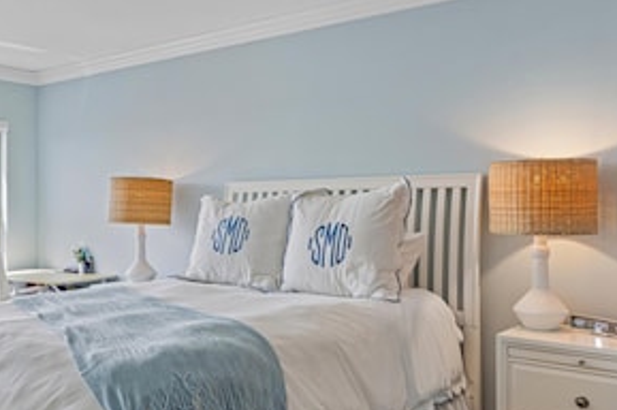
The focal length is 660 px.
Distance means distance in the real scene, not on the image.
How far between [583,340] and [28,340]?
2.05 metres

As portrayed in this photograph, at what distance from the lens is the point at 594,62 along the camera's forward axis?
10.0 ft

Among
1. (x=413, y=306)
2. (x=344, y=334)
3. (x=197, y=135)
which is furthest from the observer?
(x=197, y=135)

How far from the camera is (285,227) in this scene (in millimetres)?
3352

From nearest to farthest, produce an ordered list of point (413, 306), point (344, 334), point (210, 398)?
point (210, 398) < point (344, 334) < point (413, 306)

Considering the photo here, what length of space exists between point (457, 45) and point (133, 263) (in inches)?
107

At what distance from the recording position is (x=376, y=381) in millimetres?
2470

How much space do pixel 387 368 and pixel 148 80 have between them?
3071 mm

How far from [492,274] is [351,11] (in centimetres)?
161

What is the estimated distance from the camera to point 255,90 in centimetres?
419

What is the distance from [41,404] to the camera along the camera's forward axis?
1774 millimetres

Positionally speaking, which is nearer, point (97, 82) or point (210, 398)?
point (210, 398)

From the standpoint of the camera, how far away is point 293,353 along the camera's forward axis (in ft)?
7.12

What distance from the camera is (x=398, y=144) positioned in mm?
3587

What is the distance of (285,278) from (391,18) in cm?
153

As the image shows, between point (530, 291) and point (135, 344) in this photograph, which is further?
point (530, 291)

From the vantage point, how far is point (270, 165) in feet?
13.5

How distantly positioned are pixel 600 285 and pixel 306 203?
4.48 ft

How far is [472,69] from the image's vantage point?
3.36m

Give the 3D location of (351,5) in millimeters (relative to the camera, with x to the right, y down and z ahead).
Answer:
(224, -1101, 3715)

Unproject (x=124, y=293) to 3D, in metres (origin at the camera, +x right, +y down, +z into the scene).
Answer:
(-0.83, 0.40, 2.94)

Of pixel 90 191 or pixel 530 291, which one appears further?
pixel 90 191

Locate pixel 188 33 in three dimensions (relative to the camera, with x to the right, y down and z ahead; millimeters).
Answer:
(-793, -1125, 4314)
